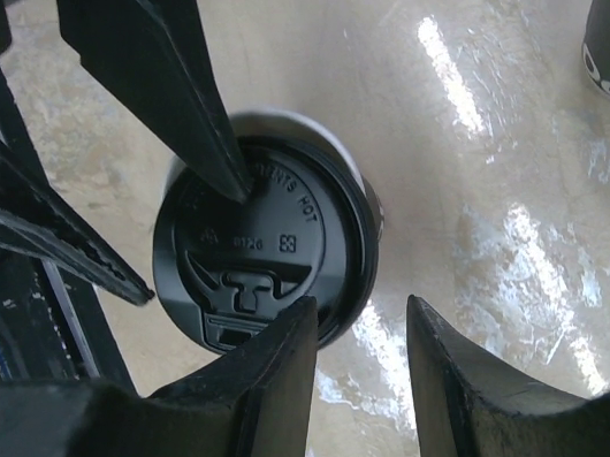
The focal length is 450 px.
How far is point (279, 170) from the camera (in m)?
0.163
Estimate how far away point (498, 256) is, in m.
0.264
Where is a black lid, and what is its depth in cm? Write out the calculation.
Position in the image: (234, 261)
Edges: (154, 249), (376, 236)
Span in the image = sqrt((376 - 154)**2 + (249 - 236)**2) = 222 px
Real span ~ 8.6 cm
Distance from the camera = focal length * real span / span in the image = 450 * 8.6 / 222 = 17.4 cm
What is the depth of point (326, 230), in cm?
16.0
